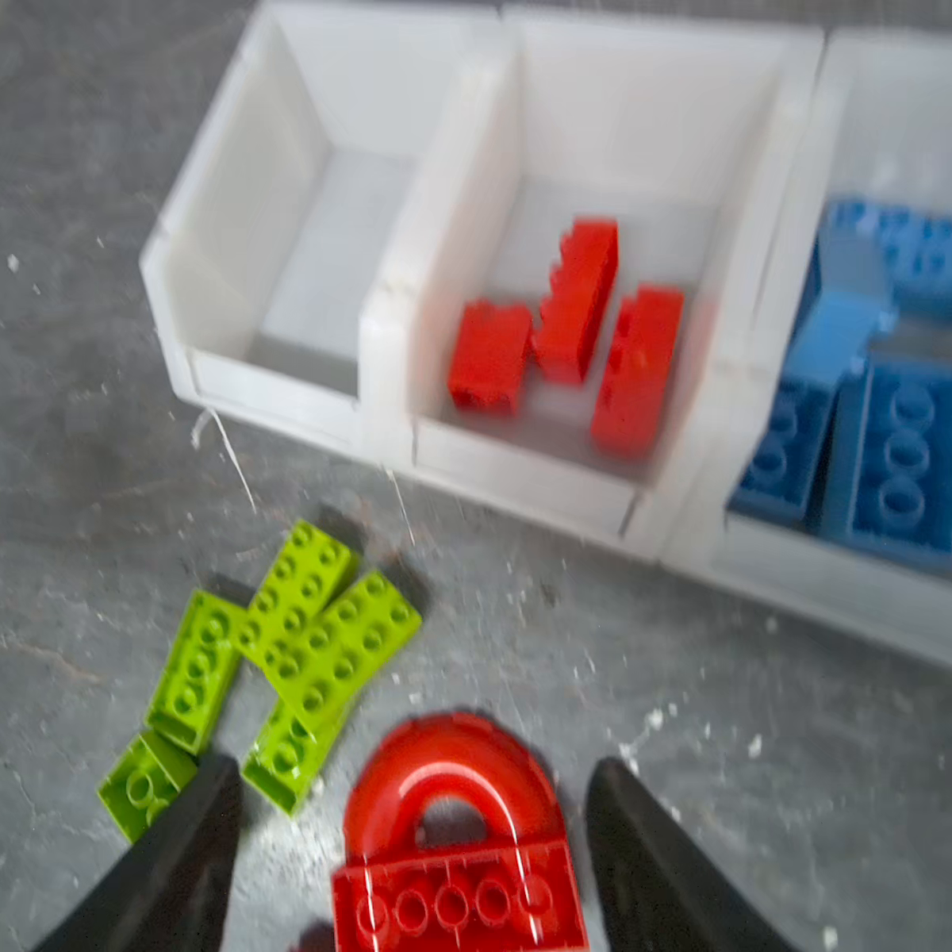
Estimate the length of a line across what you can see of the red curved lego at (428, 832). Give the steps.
True size ~ 9.1 cm
Edge pixels: (344, 832), (564, 832)
Size in pixels = 564 - 344 = 220 px
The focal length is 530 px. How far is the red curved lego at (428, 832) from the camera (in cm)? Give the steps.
Distance = focal length * true size / size in pixels = 530 * 9.1 / 220 = 21.9 cm
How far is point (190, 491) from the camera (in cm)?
29.7
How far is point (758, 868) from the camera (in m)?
0.20
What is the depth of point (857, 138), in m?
0.21
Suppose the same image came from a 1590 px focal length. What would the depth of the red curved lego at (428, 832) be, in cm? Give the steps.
Distance = focal length * true size / size in pixels = 1590 * 9.1 / 220 = 65.8 cm
